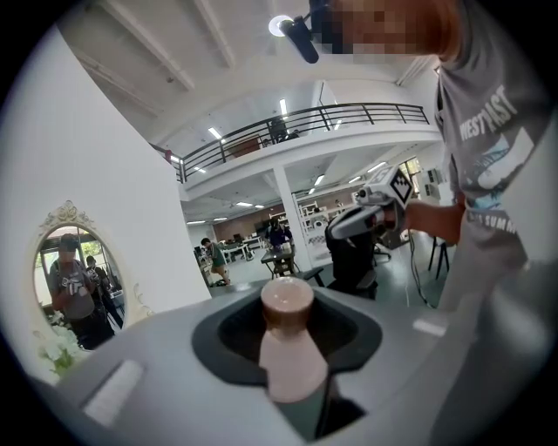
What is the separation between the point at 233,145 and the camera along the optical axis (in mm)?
2899

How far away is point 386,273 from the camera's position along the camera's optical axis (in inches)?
71.52

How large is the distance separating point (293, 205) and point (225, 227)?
4.286m

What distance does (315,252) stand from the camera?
309.4 centimetres

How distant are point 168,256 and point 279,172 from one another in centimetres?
240.2

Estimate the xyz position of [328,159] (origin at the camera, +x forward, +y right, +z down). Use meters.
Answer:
(3.364, 1.335, -1.799)

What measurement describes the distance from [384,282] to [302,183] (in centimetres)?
405.0

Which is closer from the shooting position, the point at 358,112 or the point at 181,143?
the point at 358,112

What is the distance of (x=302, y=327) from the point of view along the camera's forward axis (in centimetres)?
8.7

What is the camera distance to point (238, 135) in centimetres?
308.7

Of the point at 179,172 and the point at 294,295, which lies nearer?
the point at 294,295

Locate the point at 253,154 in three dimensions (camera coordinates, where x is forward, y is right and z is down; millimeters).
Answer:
(2600, -588, -1487)

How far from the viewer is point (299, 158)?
8.470 ft

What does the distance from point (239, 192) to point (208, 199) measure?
102.4 cm

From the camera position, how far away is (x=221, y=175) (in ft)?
9.080

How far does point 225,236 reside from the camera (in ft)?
19.134

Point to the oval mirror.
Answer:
[75,280]

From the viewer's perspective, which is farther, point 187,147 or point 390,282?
point 187,147
